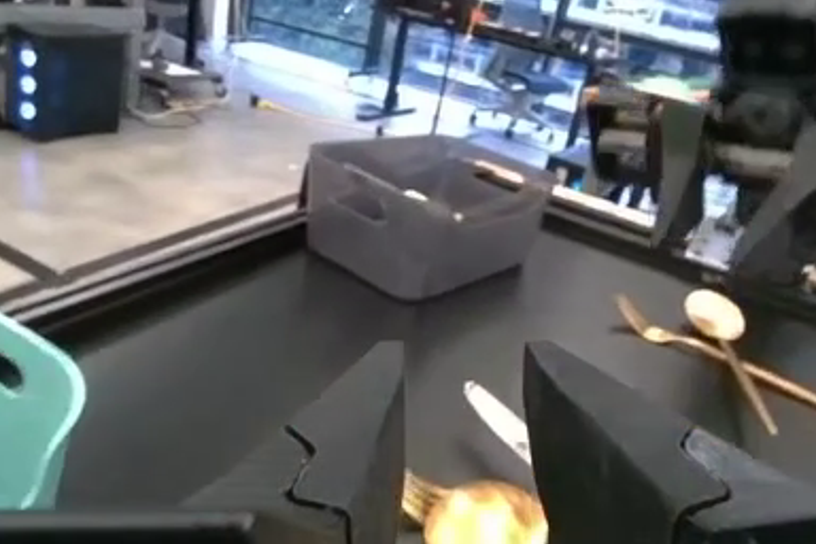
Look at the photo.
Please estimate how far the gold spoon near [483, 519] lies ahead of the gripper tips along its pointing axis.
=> about 0.147 m
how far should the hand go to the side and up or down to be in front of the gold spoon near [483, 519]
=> 0.025 m right, then 0.157 m down
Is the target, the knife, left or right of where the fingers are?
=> right
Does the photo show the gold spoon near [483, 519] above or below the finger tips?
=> below
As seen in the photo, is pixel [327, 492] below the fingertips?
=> yes
